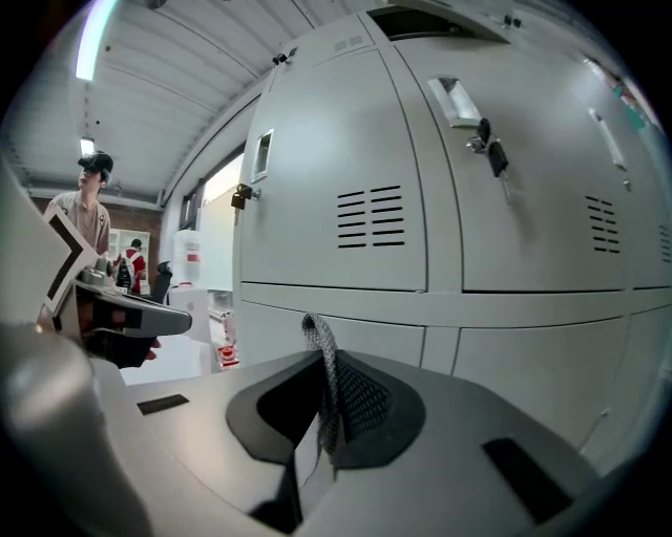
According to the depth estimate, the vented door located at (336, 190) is 17 cm from the camera.
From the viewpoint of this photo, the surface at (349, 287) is 16 cm away.
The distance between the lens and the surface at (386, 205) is 14 cm.
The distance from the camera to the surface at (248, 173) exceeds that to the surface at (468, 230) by 13 cm.
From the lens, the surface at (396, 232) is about 14 cm away.
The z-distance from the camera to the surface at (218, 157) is 183 cm.
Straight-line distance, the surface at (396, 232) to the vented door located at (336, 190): 8 cm.
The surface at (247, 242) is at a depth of 23 cm.
